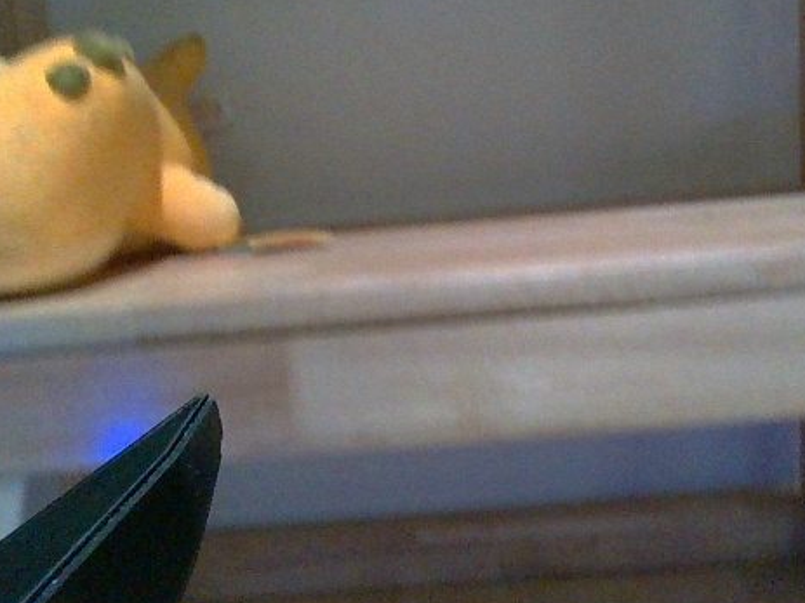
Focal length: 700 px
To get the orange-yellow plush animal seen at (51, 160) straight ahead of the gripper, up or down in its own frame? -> The gripper should go down.
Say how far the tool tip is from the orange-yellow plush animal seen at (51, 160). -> Around 0.268m, I'd say.
